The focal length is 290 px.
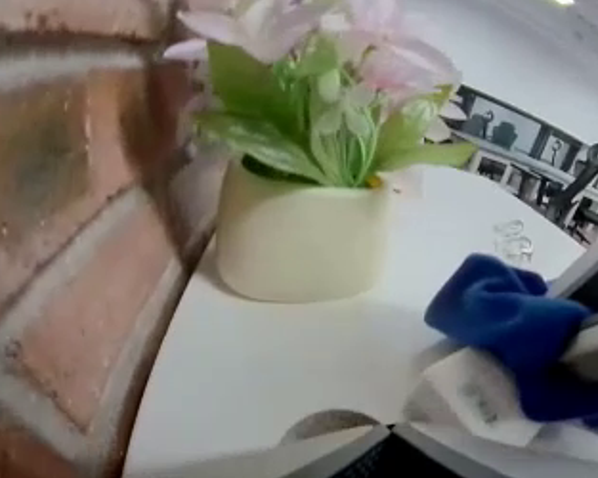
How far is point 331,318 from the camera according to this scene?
0.589 feet

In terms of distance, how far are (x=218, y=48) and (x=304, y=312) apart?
145mm

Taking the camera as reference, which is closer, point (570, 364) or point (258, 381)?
point (570, 364)

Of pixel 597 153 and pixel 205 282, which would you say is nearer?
pixel 205 282

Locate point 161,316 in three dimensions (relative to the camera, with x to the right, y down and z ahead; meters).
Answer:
(-0.080, 0.041, 0.162)

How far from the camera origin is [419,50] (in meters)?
0.100

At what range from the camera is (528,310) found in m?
0.095

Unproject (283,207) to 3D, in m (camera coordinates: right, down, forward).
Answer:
(-0.008, -0.017, 0.159)

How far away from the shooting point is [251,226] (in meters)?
0.166

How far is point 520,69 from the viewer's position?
272.5 centimetres

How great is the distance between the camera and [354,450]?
7.7 cm

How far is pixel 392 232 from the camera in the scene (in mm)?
300

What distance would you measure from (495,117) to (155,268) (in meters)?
4.166

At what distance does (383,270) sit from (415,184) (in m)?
0.078

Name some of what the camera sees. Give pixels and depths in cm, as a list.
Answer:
- white power strip (480, 400): 10.6 cm
- blue cloth (518, 325): 9.6 cm

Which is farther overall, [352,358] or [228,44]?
[352,358]

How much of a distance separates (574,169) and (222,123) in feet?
15.958

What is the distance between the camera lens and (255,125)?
13.2 centimetres
